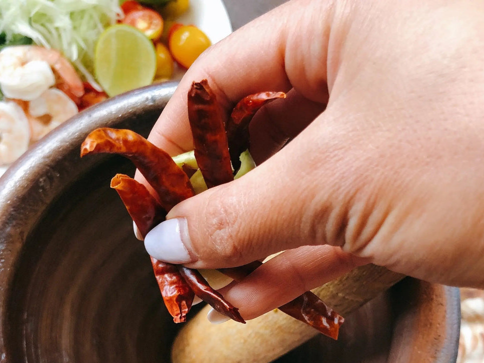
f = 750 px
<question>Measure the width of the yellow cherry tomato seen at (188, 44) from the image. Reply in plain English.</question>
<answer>Edge to edge, the yellow cherry tomato seen at (188, 44) spans 24 millimeters.</answer>
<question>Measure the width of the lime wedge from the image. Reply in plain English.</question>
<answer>Edge to edge, the lime wedge spans 42 millimeters.</answer>
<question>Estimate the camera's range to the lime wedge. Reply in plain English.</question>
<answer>The depth at the lime wedge is 499 millimeters.</answer>
